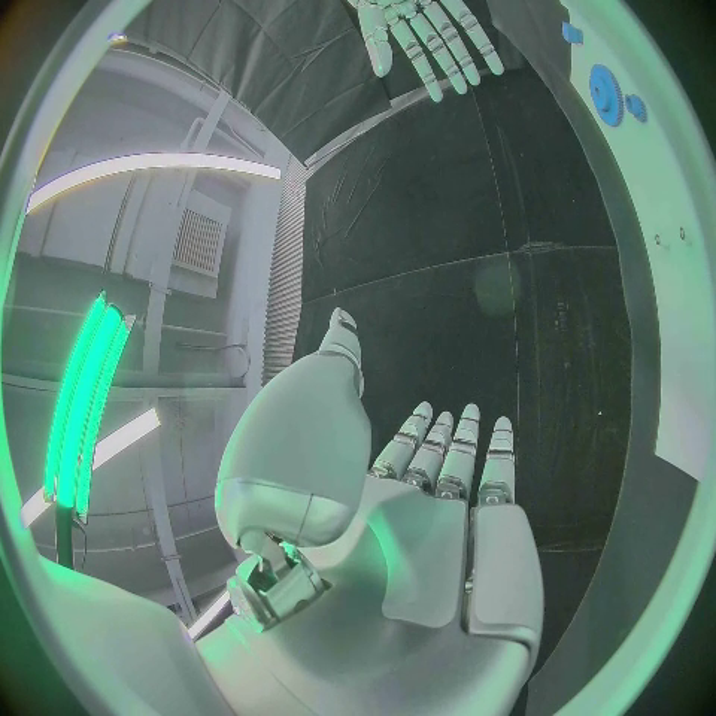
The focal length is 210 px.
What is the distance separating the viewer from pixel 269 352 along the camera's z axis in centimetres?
142.1

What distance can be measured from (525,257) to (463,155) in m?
0.398

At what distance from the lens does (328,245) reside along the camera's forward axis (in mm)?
995

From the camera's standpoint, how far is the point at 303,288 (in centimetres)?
113.1

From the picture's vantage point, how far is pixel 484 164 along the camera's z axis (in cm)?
51.6

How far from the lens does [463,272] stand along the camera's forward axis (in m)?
0.583

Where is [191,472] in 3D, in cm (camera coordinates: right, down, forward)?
(-142.1, 75.9, 124.1)

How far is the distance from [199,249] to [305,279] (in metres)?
1.506

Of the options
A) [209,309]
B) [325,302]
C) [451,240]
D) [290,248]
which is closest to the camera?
[451,240]

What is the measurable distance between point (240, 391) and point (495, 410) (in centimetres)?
200.8

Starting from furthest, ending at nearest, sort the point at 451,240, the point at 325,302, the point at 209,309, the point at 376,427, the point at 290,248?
the point at 209,309, the point at 290,248, the point at 325,302, the point at 376,427, the point at 451,240

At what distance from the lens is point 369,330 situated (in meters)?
0.809

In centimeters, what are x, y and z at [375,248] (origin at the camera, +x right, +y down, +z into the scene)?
(6.0, -37.6, 80.2)

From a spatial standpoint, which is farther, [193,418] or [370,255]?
[193,418]

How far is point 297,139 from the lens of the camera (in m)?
0.926

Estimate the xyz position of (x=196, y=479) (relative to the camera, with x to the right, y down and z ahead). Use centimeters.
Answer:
(-140.3, 82.0, 126.3)

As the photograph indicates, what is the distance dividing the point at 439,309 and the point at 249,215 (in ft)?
7.445

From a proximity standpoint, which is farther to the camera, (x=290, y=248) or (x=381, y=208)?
(x=290, y=248)

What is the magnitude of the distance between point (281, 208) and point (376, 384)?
4.829 ft

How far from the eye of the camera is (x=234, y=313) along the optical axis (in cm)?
186.4

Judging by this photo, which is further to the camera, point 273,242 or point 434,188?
point 273,242

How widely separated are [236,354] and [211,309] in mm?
539

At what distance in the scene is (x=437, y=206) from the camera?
24.80 inches
